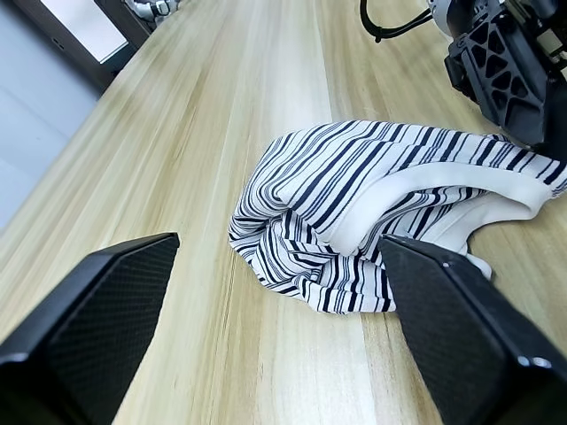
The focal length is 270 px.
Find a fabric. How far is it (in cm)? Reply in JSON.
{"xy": [331, 186], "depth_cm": 16.3}
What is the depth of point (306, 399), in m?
0.166
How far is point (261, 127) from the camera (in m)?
0.382
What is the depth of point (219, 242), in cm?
28.7
